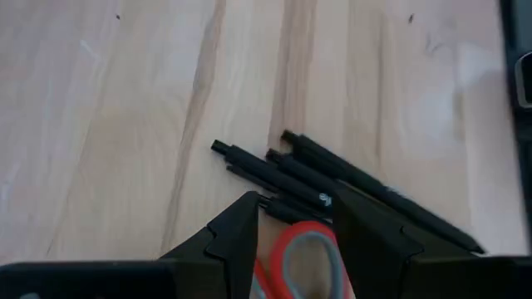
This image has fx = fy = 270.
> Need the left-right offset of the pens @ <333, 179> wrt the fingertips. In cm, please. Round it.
Roughly 3cm to the right for the pens @ <333, 179>.
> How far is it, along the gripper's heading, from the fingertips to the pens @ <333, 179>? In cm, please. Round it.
4cm along the approach axis.
